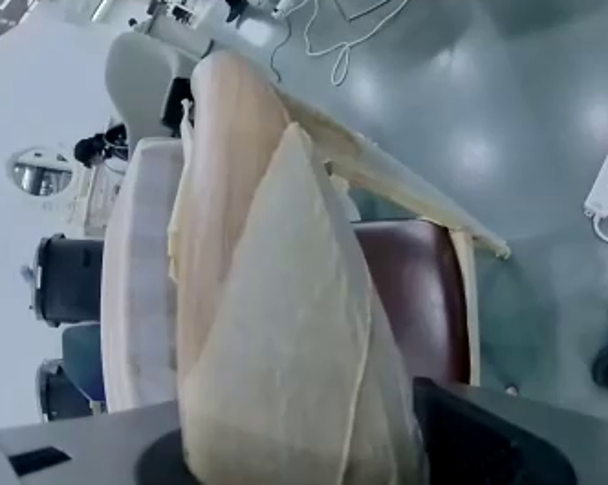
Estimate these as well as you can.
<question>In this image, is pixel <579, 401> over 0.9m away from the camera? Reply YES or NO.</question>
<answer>NO</answer>
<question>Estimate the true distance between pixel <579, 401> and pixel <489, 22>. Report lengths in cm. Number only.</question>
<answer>107.9</answer>
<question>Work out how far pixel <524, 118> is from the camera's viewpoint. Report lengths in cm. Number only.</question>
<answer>53.0</answer>
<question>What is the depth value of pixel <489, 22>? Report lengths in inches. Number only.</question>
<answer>23.9</answer>
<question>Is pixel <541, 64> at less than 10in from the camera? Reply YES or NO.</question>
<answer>NO</answer>
